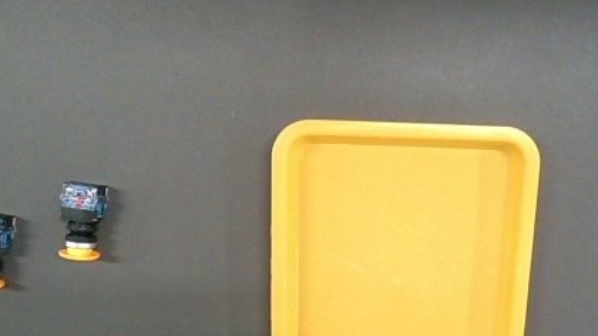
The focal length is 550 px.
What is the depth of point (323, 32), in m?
0.547
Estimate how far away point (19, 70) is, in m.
0.552
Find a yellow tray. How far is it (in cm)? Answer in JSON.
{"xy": [405, 222], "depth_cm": 58.2}
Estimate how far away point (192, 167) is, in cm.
57.2
